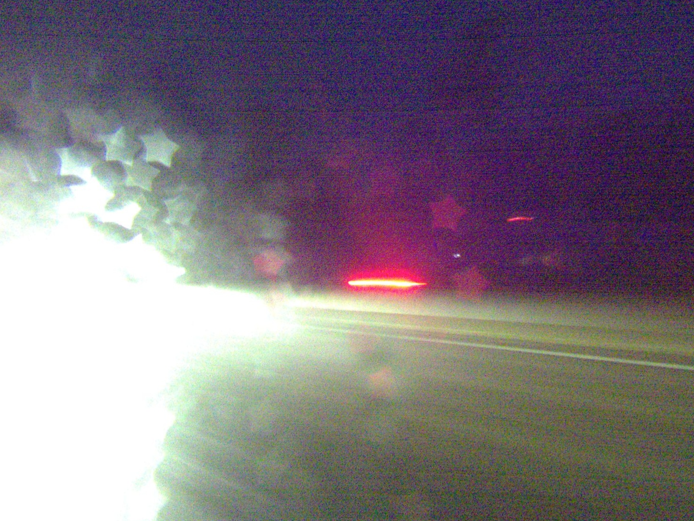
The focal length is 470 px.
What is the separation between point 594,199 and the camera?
121ft

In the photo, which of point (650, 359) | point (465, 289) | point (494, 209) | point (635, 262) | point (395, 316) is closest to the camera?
point (650, 359)

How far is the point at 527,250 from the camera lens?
3954 centimetres

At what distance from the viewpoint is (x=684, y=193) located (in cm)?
3253

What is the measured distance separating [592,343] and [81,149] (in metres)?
9.05

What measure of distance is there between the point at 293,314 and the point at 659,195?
32.1 m

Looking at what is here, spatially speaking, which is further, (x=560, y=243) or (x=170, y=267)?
(x=170, y=267)

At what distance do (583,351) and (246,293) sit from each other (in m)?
9.29

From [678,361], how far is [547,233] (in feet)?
107

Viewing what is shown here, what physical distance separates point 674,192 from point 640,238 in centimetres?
361

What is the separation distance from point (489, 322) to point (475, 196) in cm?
3434

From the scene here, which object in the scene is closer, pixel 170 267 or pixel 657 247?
pixel 657 247

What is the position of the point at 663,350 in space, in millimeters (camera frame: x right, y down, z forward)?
(5093, 1409, 8236)

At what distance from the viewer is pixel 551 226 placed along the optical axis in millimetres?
37647

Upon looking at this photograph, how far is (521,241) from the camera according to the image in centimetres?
4817

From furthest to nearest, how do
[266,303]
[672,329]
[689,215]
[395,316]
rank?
1. [689,215]
2. [266,303]
3. [395,316]
4. [672,329]

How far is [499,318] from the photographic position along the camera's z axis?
32.5 feet

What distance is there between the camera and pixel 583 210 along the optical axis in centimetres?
3737

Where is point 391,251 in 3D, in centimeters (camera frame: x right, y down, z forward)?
(425, -88, 4728)

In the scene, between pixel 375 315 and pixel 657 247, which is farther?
pixel 657 247

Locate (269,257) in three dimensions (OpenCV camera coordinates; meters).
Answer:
(-10.21, -0.32, 61.59)

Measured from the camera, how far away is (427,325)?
10.6 metres

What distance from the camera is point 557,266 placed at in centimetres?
3921
